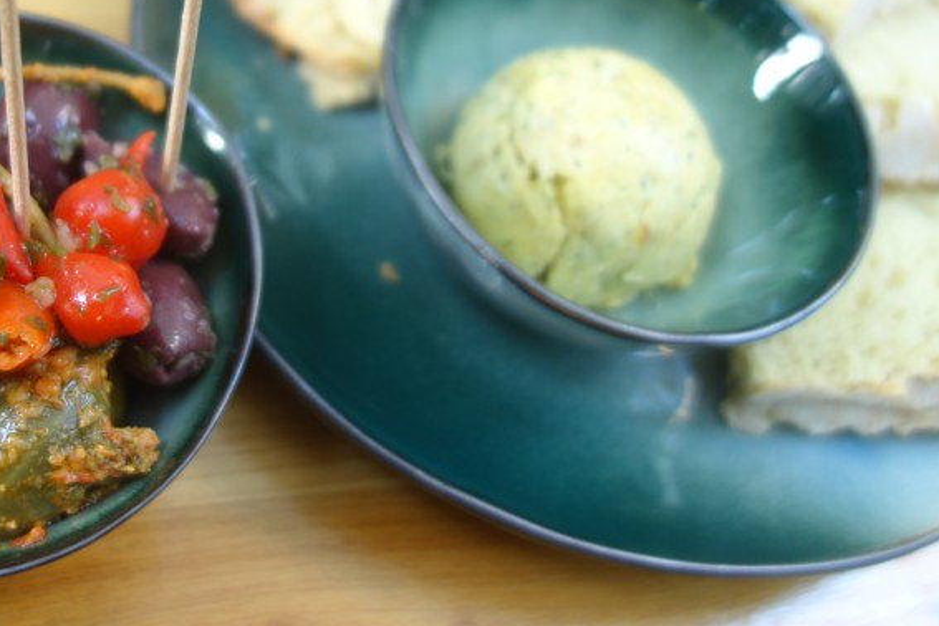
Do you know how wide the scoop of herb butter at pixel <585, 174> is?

About 53mm

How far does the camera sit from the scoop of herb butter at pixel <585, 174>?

About 263mm

